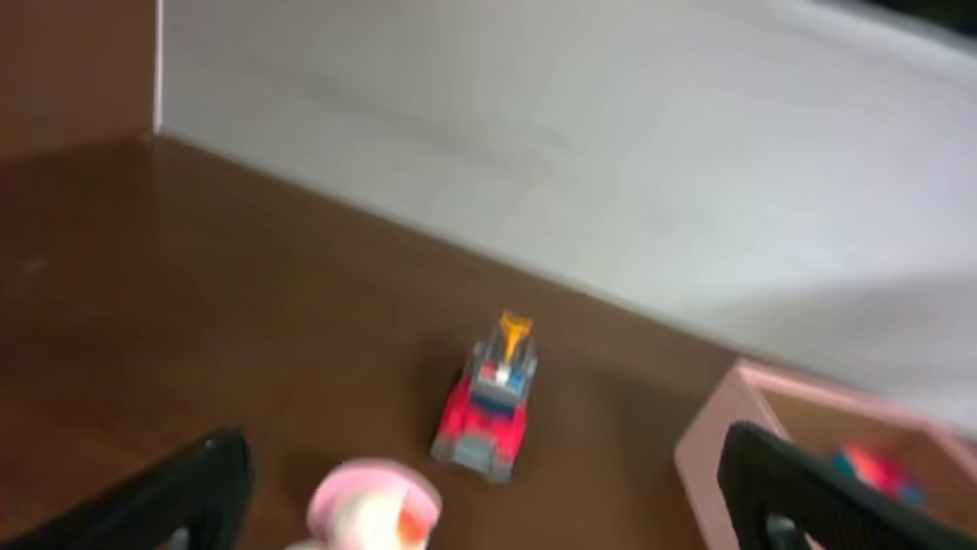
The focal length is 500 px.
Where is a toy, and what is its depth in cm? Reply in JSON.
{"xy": [483, 419], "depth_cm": 33.2}
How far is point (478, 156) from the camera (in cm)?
61.0
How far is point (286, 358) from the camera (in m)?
0.384
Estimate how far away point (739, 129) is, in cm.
54.0
